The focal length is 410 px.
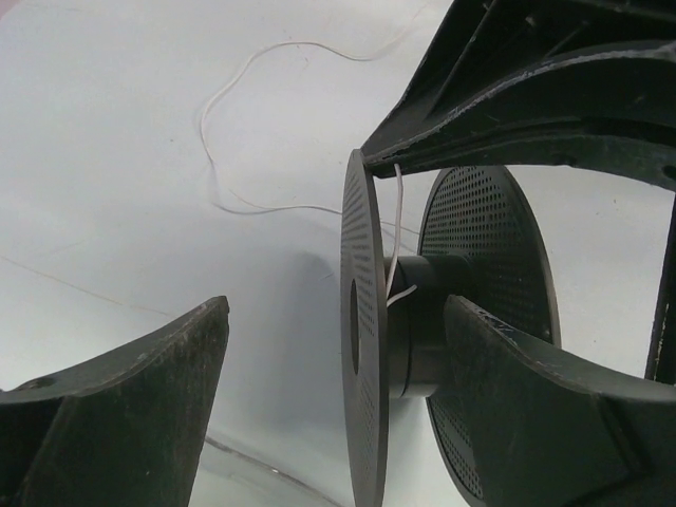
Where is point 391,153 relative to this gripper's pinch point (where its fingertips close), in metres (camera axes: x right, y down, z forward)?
(0.021, -0.053, 0.004)

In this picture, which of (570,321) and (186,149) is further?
(186,149)

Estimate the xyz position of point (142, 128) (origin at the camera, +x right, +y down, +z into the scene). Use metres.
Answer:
(-0.187, -0.113, 0.386)

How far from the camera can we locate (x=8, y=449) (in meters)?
0.053

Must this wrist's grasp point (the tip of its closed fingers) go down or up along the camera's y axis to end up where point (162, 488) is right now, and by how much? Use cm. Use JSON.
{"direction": "down", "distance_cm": 3.9}

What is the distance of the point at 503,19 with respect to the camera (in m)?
0.122

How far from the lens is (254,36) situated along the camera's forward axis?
43.7 cm

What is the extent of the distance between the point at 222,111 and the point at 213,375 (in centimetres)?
32.7

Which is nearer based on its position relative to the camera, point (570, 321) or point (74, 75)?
point (570, 321)

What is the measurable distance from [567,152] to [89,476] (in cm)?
14.1

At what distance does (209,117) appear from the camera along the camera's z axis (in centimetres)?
39.5

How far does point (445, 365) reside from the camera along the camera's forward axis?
20.1cm

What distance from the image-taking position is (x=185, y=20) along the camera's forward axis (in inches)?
17.27

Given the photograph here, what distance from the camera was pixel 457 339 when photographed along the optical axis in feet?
0.448

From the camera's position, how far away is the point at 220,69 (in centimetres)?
41.8

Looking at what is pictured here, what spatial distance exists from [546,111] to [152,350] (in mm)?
120

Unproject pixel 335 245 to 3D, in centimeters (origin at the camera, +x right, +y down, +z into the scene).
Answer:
(-0.4, -0.3, 35.5)

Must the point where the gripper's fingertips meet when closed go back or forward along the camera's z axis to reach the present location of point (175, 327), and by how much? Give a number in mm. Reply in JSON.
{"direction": "back", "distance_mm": 39}

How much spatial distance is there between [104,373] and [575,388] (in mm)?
87

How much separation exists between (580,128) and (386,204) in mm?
261

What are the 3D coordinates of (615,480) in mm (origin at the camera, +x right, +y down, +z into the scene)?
(42, 36, 61)

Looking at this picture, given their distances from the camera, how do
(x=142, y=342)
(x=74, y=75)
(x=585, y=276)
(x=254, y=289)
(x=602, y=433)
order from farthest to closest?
1. (x=74, y=75)
2. (x=585, y=276)
3. (x=254, y=289)
4. (x=142, y=342)
5. (x=602, y=433)

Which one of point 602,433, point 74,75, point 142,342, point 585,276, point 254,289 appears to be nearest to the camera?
point 602,433

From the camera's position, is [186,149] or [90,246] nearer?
[90,246]

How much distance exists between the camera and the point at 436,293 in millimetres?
202

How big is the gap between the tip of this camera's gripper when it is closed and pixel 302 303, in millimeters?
189

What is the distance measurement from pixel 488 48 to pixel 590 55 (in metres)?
0.038
